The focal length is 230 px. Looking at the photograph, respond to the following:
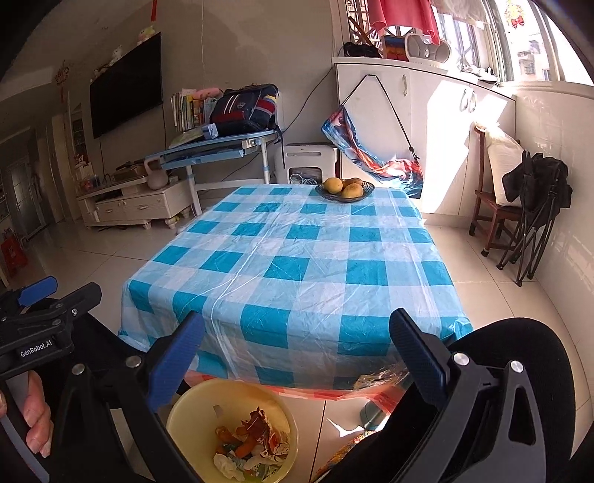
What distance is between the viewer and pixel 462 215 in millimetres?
1195

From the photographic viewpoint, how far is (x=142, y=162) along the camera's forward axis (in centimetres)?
136.1

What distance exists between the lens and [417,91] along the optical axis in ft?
2.90

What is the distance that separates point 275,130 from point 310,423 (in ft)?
4.17

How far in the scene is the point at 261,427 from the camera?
36.6cm

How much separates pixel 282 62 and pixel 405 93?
0.81 m

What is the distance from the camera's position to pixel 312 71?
1123 millimetres

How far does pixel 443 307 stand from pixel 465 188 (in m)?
1.32

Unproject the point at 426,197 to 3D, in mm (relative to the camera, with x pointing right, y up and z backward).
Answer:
(782, 315, -1196)

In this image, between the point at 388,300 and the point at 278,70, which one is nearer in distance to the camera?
the point at 388,300

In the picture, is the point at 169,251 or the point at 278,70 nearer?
the point at 169,251

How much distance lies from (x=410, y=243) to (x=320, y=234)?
159mm

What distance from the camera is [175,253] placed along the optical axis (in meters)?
0.38

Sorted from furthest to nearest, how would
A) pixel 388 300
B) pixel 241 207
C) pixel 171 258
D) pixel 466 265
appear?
pixel 466 265
pixel 241 207
pixel 171 258
pixel 388 300

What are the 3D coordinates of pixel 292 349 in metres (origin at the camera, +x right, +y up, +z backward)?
(-0.005, -0.114, -0.242)

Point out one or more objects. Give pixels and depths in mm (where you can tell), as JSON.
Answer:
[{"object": "fruit bowl", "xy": [345, 191], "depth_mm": 523}, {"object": "checked counter", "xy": [297, 267], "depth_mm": 322}, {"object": "yellow basin", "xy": [193, 420], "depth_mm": 305}, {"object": "trash", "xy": [253, 446]}]

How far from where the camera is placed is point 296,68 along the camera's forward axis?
44.48 inches

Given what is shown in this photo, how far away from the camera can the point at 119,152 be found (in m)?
1.66
